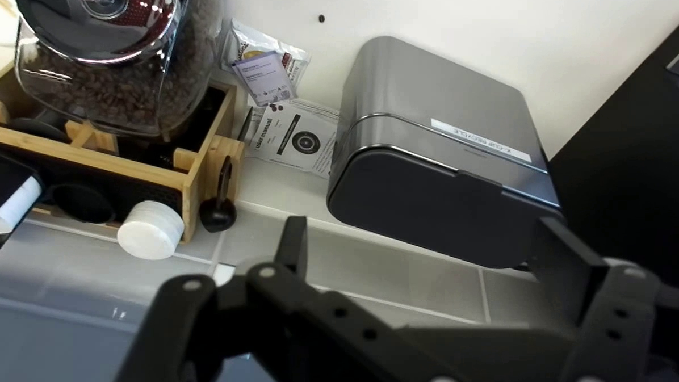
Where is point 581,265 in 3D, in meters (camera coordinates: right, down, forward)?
(0.073, 0.023, 0.127)

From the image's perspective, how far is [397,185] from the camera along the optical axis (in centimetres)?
39.8

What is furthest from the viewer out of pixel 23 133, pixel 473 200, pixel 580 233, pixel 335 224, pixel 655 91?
pixel 335 224

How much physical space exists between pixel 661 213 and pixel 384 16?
0.372m

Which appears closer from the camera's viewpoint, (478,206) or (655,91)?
(478,206)

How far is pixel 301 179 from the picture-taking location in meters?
0.674

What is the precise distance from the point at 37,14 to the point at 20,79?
0.100 m

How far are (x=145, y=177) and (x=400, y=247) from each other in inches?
14.92

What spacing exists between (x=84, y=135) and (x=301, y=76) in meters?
0.270

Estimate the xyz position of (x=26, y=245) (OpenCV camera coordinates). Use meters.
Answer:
(-0.387, 0.067, 0.516)

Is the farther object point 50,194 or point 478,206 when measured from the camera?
point 50,194

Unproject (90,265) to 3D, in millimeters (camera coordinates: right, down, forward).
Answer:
(-311, 93, 520)

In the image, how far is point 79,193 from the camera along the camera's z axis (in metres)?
0.471

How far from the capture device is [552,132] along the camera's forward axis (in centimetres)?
60.1

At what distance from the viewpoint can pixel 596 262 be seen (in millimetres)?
126

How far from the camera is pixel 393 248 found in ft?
2.124

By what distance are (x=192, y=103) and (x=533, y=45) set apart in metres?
0.412

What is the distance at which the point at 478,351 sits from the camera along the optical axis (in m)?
0.089

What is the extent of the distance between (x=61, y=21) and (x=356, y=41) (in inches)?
12.35

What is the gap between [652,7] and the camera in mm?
465

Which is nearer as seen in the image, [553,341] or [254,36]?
[553,341]

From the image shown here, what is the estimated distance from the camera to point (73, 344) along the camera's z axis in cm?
47.0

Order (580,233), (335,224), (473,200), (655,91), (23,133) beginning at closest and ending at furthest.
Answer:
(473,200) < (23,133) < (655,91) < (580,233) < (335,224)
